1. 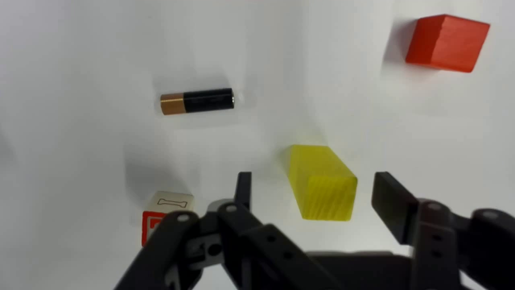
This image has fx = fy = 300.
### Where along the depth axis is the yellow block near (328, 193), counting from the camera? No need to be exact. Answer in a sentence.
It's 6 inches away.

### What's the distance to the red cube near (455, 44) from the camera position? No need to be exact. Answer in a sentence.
It's 7 inches away.

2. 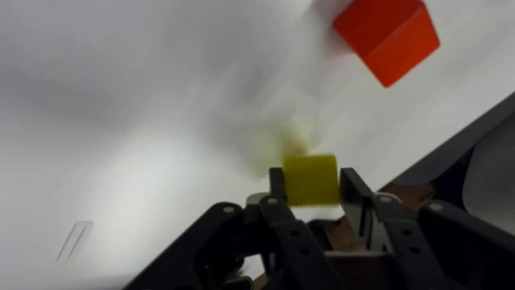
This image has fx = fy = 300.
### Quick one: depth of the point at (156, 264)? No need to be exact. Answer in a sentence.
It's 4 inches away.

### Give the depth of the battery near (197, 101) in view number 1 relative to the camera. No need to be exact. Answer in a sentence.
The battery near (197, 101) in view number 1 sits about 7 inches away.

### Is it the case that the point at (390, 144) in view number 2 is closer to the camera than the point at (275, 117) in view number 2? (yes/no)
No.

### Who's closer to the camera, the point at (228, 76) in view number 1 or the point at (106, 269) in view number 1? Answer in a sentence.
Pretty sure it's the point at (228, 76) in view number 1.

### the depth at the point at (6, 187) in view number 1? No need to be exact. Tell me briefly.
Estimated at 8 inches.

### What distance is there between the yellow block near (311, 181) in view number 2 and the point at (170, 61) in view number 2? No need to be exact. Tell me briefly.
Roughly 4 inches in a straight line.

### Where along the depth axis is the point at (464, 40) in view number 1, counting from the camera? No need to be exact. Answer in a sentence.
It's 7 inches away.

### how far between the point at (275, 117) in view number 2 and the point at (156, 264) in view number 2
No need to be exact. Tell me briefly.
About 4 inches, straight-line.

